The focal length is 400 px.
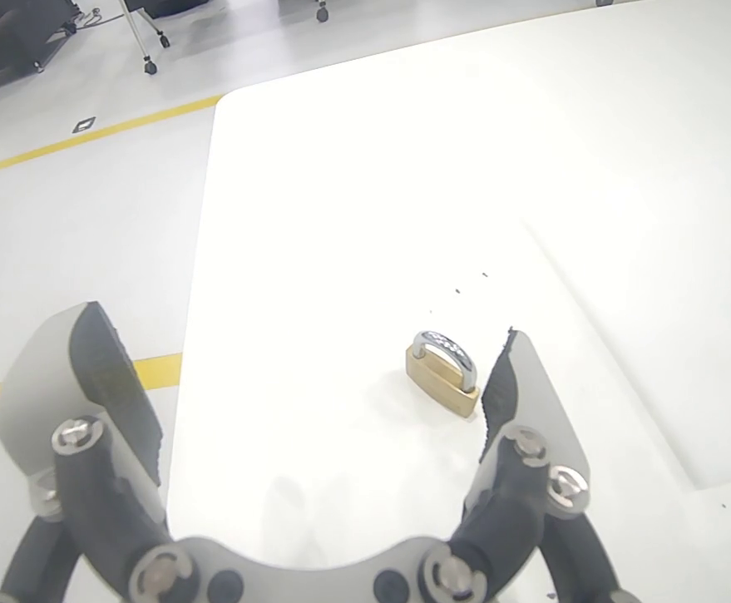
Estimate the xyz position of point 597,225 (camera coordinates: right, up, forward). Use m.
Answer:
(0.164, 0.054, 0.301)

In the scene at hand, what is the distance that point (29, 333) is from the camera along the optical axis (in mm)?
1187

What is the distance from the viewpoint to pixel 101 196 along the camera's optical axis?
153.9cm

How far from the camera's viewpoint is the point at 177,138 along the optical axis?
1704 mm

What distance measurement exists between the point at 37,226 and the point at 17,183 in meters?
0.451

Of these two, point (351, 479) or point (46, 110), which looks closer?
point (351, 479)

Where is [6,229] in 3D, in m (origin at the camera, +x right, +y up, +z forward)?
(-1.554, 0.321, 1.520)

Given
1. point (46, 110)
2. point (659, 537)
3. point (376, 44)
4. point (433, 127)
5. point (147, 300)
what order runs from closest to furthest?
point (659, 537), point (433, 127), point (147, 300), point (376, 44), point (46, 110)

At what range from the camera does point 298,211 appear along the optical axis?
344 millimetres

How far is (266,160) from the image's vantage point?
1.280ft

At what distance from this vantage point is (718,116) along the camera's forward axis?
13.85 inches

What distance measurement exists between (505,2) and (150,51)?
2026mm

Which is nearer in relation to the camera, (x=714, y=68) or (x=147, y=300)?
(x=714, y=68)

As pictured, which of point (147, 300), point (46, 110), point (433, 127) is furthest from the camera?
point (46, 110)

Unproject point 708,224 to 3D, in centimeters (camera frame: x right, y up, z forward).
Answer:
(23.6, 5.3, 29.1)

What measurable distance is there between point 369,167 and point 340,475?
10.35 inches

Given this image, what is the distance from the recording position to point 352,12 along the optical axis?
7.146 feet

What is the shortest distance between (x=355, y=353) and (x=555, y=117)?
0.935 feet

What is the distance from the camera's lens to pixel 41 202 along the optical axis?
5.208 feet

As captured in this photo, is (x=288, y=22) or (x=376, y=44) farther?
(x=288, y=22)

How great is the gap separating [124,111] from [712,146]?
236.4 centimetres

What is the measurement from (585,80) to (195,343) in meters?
0.429

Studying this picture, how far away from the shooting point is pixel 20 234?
4.864 feet
